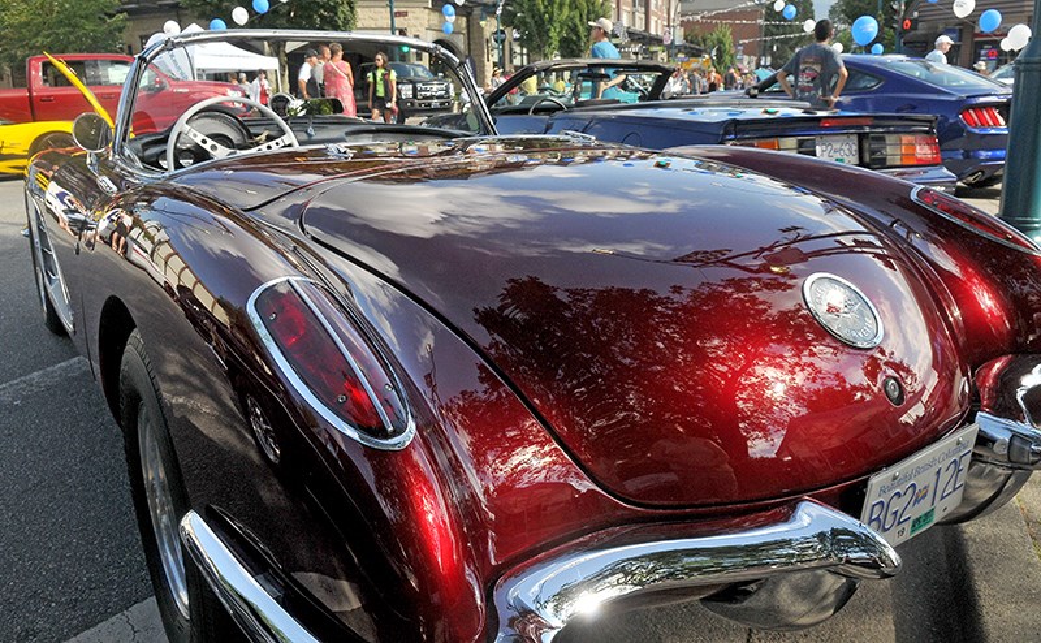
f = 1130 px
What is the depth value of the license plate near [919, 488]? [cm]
About 211.1 cm from the camera.
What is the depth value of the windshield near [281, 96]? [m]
I'd estimate 4.075 m.
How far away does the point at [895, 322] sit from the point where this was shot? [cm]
It's roughly 219.0 cm from the lens.
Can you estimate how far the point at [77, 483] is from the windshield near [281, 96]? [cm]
Straight line: 158.3 cm.
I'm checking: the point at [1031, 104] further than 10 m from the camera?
No.
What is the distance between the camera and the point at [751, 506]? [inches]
Close to 76.2 in.
